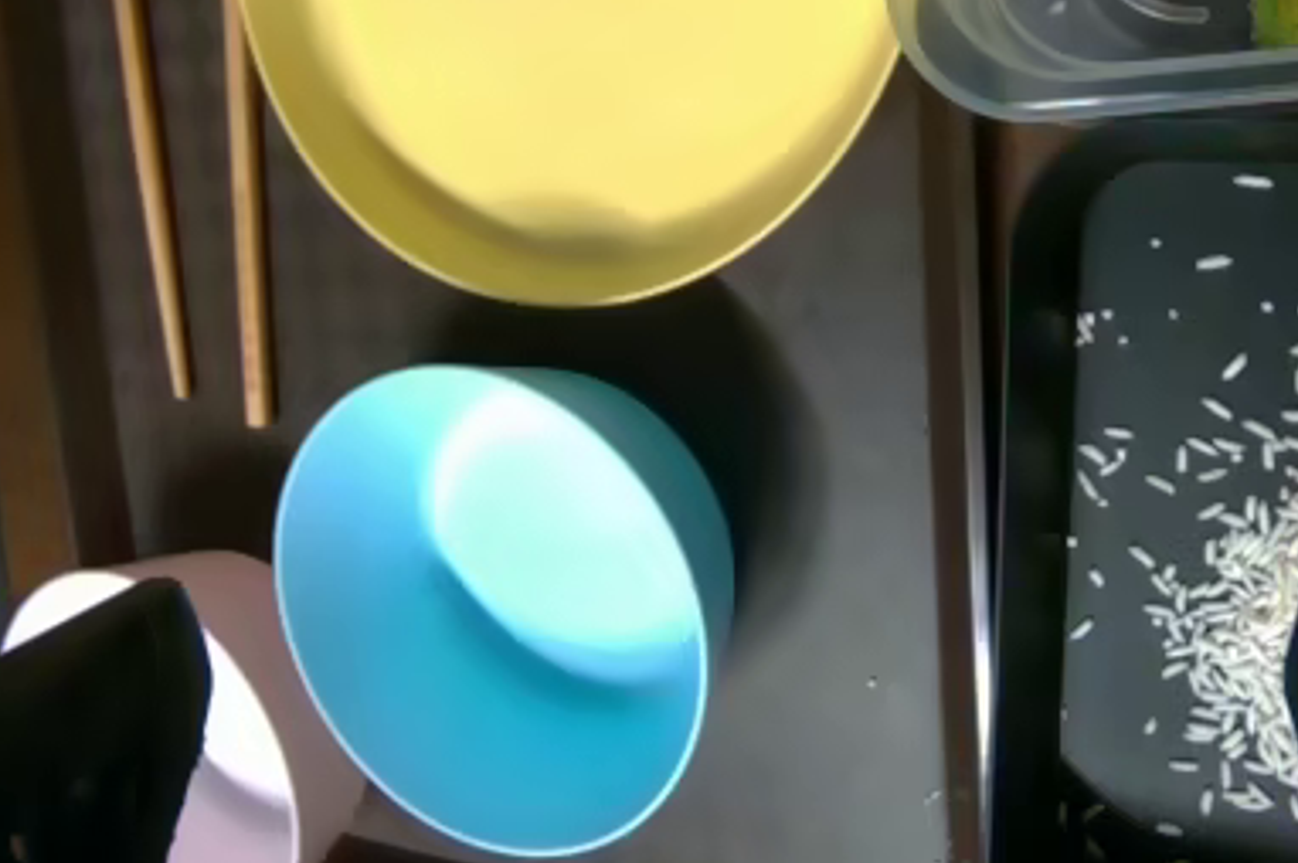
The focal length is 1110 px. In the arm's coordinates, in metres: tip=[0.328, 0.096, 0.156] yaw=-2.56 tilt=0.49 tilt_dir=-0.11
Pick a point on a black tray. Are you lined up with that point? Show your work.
Black tray: pixel (1136, 185)
Going straight down, the gripper lands at: (1005, 347)
Gap right in the image ~ 0.025 m
Gap up in the image ~ 0.036 m
Image right, in the arm's axes = (cos(yaw), sin(yaw)) = (cos(-2.56), sin(-2.56)) = (-0.836, -0.549)
Image up, in the arm's axes = (-sin(yaw), cos(yaw)) = (0.549, -0.836)
Move = gap right * image right + gap up * image up = 0.025 * (-0.836, -0.549) + 0.036 * (0.549, -0.836) = (-0.001, -0.044) m
Target = tip + move = (0.328, 0.096) + (-0.001, -0.044) = (0.327, 0.052) m
Distance to move = sqrt((-0.001)**2 + (-0.044)**2) = 0.044 m
Lined up (within 0.02 m)? 0.044 >= 0.02, so no
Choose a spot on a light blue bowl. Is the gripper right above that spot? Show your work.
Light blue bowl: pixel (504, 558)
Going straight down, the gripper lands at: (1005, 347)
Gap right in the image ~ -0.135 m
Gap up in the image ~ -0.073 m
Image right, in the arm's axes = (cos(yaw), sin(yaw)) = (cos(-2.56), sin(-2.56)) = (-0.836, -0.549)
Image up, in the arm's axes = (-sin(yaw), cos(yaw)) = (0.549, -0.836)
Move = gap right * image right + gap up * image up = -0.135 * (-0.836, -0.549) + (-0.073) * (0.549, -0.836) = (0.073, 0.135) m
Target = tip + move = (0.328, 0.096) + (0.073, 0.135) = (0.401, 0.231) m
Distance to move = sqrt(0.073**2 + 0.135**2) = 0.153 m
Lined up (within 0.02 m)? 0.153 >= 0.02, so no
